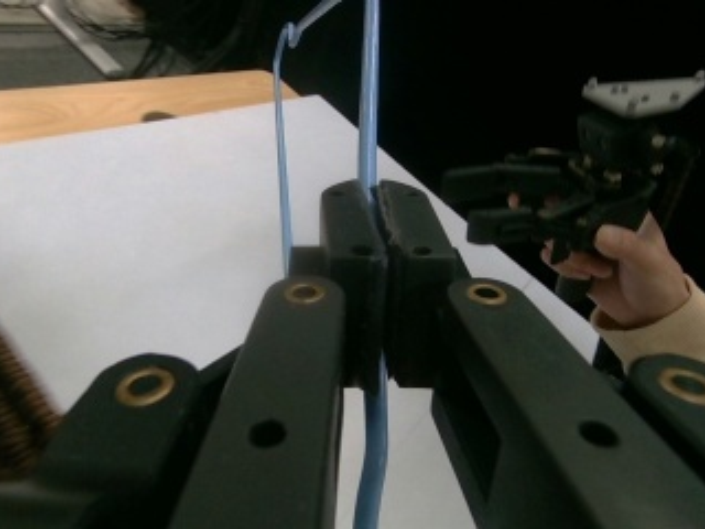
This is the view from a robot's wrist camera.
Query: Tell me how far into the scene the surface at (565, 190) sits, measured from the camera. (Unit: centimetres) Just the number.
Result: 36.1
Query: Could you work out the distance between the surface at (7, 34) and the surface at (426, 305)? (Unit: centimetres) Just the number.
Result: 195.2
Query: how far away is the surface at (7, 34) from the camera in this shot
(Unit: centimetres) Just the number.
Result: 149.0
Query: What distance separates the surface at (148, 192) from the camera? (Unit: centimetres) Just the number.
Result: 41.4
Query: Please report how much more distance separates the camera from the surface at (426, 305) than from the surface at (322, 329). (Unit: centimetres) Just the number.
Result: 2.0
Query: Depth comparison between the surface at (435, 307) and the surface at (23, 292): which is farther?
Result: surface at (23, 292)
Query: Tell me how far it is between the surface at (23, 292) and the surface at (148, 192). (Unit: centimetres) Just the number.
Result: 14.3
